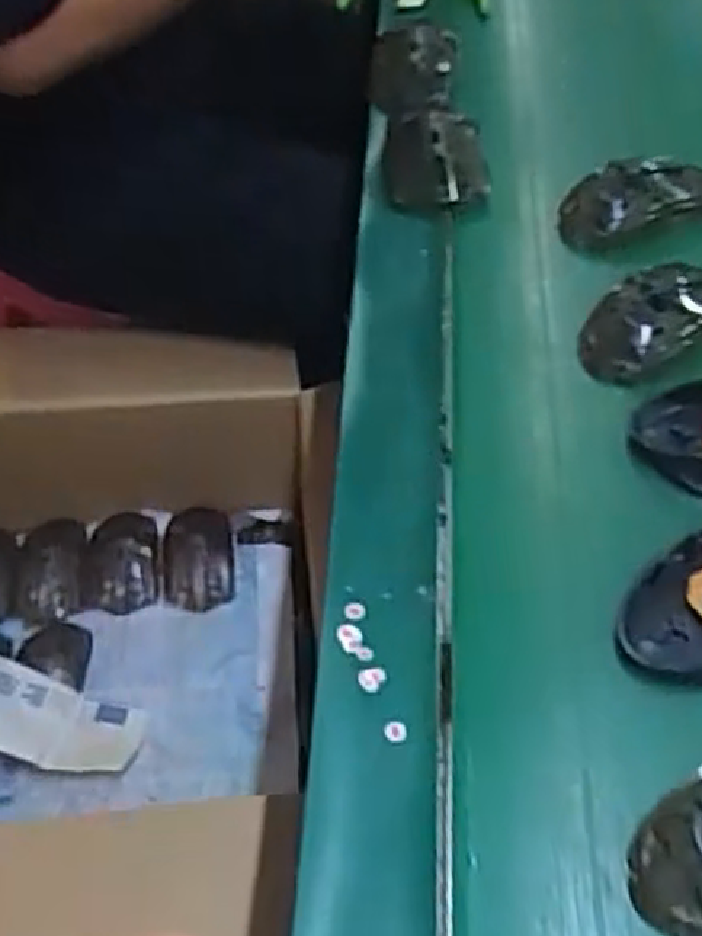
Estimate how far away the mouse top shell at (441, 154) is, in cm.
69.3
